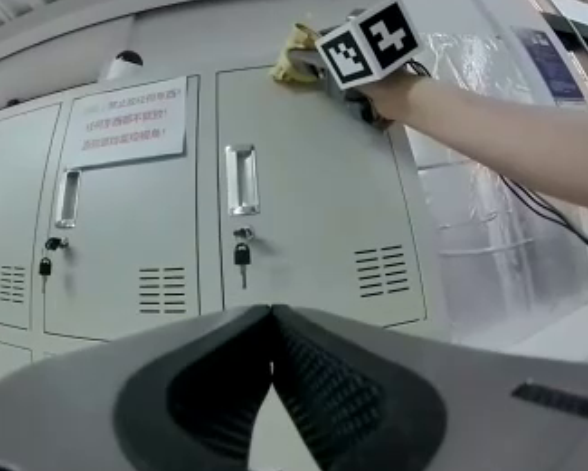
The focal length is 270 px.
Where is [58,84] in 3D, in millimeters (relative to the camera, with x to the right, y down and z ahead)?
(-1377, -825, 1090)

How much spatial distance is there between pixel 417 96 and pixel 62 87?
1873 mm

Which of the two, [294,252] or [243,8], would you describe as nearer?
[294,252]

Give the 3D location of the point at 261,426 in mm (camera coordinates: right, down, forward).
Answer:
(-36, 248, 330)

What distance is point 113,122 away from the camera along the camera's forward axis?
14.80 inches

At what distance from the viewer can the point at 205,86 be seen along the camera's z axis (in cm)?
39.1

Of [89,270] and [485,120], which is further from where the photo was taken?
[89,270]

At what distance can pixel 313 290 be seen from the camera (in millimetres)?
358

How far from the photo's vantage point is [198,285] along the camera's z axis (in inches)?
13.88

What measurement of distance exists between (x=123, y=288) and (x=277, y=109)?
0.350 metres

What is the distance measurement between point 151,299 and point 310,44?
0.425 meters

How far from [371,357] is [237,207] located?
31.4 cm

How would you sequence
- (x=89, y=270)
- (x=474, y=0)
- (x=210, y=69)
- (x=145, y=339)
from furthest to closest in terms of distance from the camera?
(x=474, y=0) → (x=210, y=69) → (x=89, y=270) → (x=145, y=339)

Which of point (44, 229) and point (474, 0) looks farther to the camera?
point (474, 0)

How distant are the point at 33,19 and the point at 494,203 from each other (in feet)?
6.846

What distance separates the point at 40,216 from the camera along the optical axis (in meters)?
0.351

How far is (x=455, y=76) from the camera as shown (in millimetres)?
498

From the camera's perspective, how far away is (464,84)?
1.631 ft

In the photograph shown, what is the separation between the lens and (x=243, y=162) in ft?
1.235

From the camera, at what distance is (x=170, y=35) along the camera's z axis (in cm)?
92.8

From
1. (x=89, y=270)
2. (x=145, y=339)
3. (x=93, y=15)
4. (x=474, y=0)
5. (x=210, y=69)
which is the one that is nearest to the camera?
(x=145, y=339)

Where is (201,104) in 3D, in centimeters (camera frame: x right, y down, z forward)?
(-14.7, -20.8, 38.6)

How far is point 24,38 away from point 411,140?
1880 millimetres
